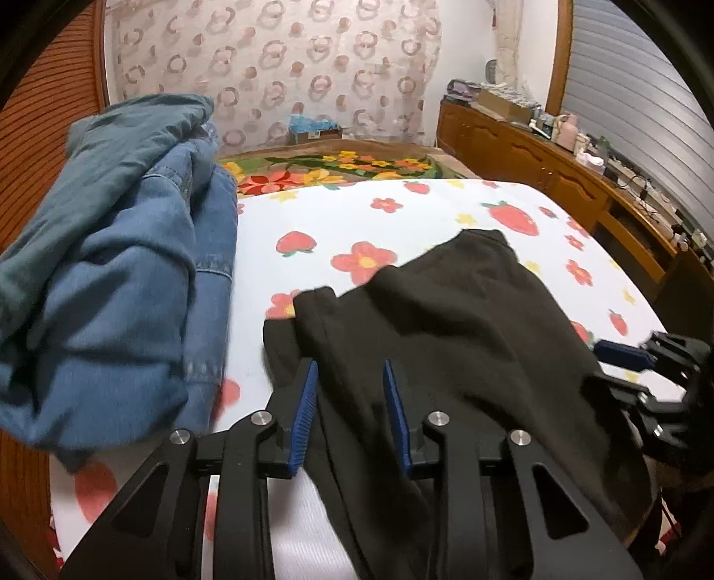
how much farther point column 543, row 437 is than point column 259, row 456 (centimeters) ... 4.3
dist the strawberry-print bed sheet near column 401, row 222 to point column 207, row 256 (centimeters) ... 17.7
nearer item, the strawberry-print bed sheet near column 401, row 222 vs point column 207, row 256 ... point column 207, row 256
